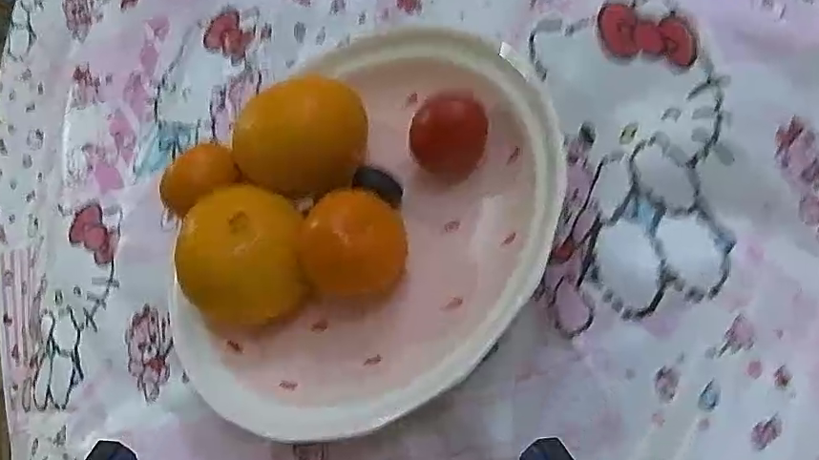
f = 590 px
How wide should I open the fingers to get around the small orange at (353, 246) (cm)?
4.3 cm
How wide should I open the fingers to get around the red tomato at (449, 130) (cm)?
3.1 cm
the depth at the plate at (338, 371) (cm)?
24.1 cm
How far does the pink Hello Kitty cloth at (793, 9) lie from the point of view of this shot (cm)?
16.0 cm
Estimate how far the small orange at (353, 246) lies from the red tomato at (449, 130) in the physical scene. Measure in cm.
6.2 cm
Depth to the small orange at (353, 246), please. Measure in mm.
225 mm
